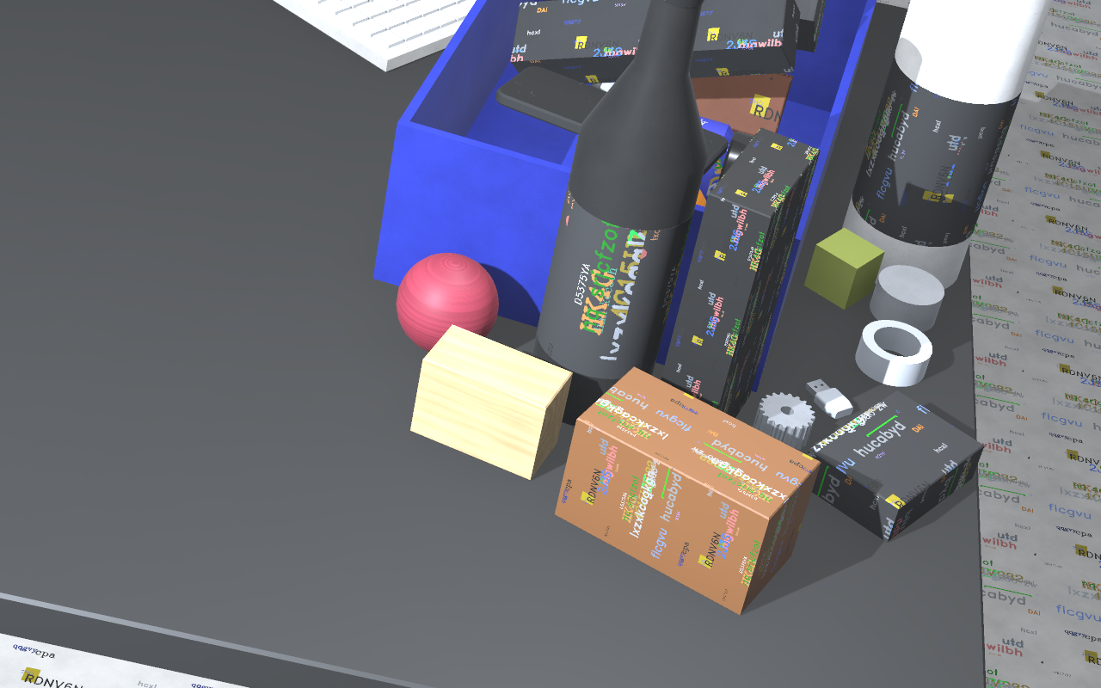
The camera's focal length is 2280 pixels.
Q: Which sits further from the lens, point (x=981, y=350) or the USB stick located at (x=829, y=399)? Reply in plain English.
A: Farther: point (x=981, y=350)
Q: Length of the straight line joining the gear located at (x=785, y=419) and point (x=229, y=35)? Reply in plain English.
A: They're about 56 cm apart.
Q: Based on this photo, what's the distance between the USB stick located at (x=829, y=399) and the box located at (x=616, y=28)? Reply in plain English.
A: I get 30 cm.
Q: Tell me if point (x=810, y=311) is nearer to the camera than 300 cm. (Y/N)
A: Y
